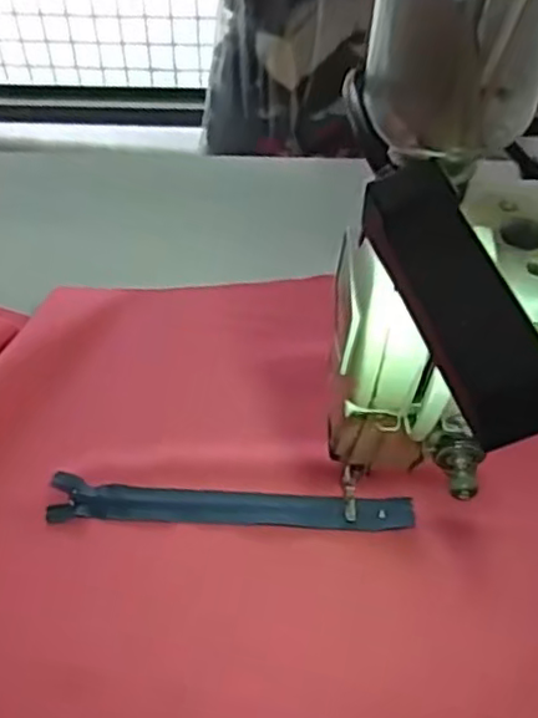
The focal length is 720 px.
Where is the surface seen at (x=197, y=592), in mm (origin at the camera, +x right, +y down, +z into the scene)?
(-44, 145, 424)

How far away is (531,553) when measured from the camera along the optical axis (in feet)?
1.46

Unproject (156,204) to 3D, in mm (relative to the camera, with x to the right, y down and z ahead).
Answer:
(-97, -121, 641)

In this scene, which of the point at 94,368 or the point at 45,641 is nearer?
the point at 45,641

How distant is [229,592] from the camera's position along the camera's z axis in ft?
1.39

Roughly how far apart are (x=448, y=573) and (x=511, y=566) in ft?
0.13

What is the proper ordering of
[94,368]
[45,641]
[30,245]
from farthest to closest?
[30,245] → [94,368] → [45,641]

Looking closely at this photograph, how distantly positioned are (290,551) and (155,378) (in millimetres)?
165

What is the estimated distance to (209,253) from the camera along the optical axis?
0.65 m

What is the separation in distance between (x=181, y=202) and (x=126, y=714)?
0.42 m

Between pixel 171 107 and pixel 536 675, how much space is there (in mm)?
1737

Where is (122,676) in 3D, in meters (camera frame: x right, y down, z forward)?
(-0.086, 0.186, 0.391)

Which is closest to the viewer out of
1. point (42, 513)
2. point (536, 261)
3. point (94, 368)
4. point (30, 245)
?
point (536, 261)

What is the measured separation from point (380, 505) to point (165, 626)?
157 millimetres

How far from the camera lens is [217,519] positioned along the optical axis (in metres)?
0.46

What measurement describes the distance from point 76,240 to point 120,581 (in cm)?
32.2

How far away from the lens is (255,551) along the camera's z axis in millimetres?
441

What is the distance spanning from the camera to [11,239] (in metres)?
0.62

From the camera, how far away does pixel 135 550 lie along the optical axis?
43.7cm

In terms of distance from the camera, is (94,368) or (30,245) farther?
(30,245)

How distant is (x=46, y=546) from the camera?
0.43m

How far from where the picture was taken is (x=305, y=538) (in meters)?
0.45
